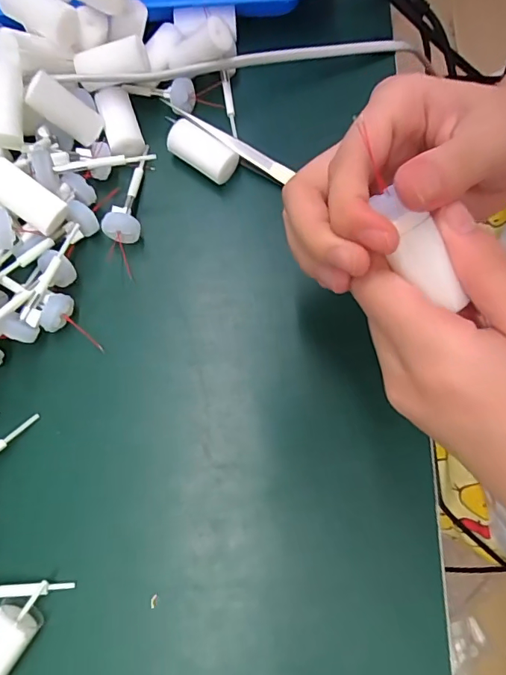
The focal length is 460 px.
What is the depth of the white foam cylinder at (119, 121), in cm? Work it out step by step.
Opposite edges: (107, 87), (131, 156)
Physical size ≈ 4.5 cm
Size in the image = sqrt((131 - 107)^2 + (156 - 87)^2) = 73 px
Depth = focal length * physical size / size in the image = 460 * 4.5 / 73 = 28.4 cm
